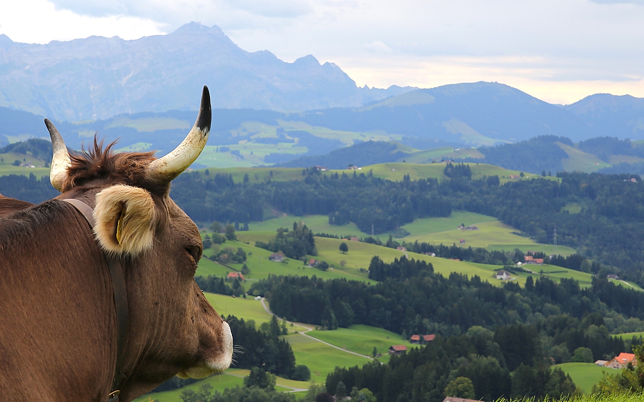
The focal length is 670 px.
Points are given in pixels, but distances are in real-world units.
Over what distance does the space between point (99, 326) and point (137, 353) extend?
20.8 inches

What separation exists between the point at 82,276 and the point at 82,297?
0.40ft

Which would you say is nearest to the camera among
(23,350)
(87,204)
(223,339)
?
(23,350)

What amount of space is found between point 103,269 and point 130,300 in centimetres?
29

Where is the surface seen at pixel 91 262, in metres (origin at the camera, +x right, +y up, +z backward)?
(-1.34, -0.36, -3.79)

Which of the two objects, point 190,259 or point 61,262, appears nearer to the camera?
point 61,262

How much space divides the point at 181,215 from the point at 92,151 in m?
0.77

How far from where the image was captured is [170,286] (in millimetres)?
4321

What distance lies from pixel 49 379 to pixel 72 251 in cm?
73

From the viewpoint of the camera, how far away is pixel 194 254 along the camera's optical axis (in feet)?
14.9

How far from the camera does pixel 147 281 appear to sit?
411 centimetres

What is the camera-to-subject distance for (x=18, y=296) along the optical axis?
340 centimetres

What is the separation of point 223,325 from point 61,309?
5.33 ft

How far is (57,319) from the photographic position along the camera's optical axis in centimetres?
353

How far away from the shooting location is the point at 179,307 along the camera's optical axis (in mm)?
4430

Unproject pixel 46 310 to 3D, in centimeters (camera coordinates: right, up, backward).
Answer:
(-148, -59, -349)

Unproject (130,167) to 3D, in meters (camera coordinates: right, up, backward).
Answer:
(-1.24, 0.22, -4.23)

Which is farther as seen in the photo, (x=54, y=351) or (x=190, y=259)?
(x=190, y=259)

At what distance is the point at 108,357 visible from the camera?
3851mm

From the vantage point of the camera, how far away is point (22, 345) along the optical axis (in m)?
3.27

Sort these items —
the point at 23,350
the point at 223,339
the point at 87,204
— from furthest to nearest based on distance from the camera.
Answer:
1. the point at 223,339
2. the point at 87,204
3. the point at 23,350

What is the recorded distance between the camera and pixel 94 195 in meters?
4.04

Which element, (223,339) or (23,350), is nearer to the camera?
(23,350)
